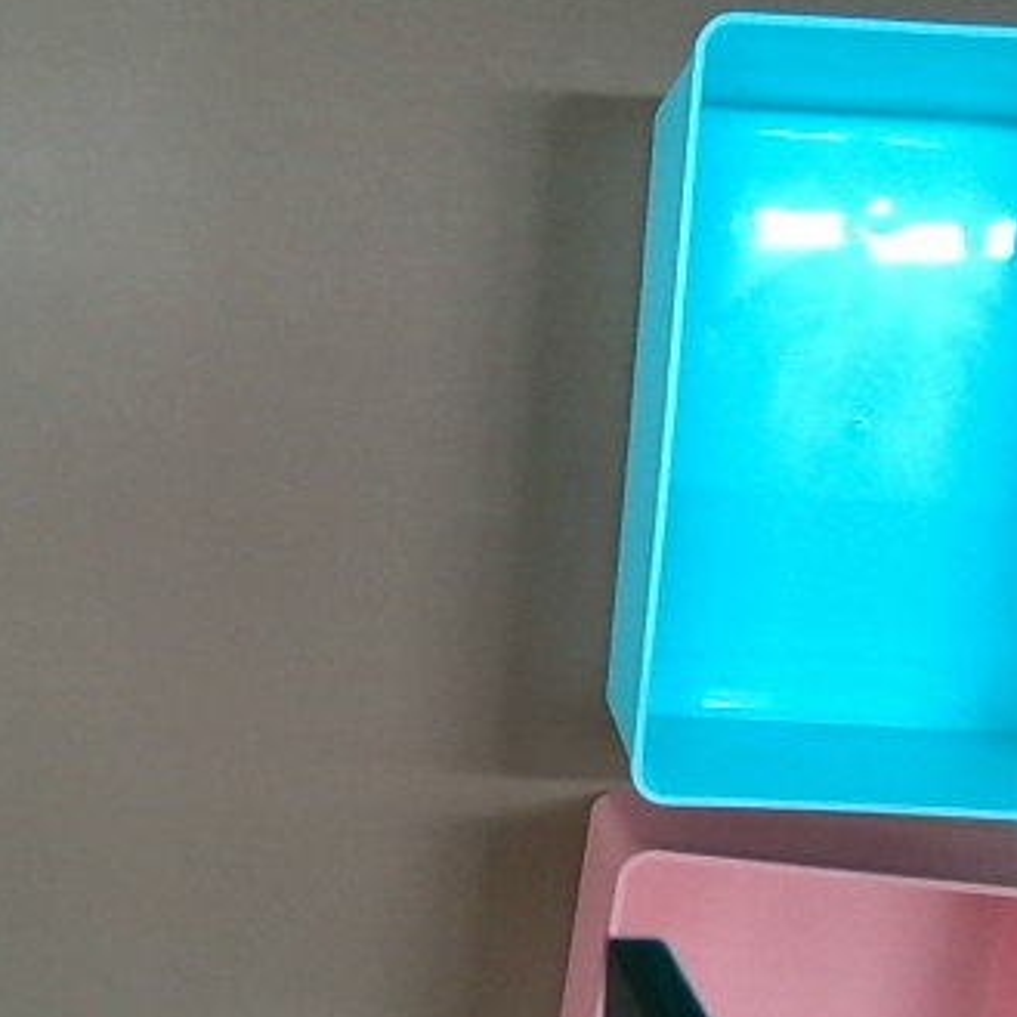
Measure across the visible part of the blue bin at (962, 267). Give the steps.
True size ≈ 31.9 cm
Edges: (922, 814), (988, 28)
Size in the image = √((988 − 922)² + (814 − 28)²) = 789 px
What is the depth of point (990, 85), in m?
0.511
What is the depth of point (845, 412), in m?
0.582
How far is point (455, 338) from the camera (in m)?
0.579
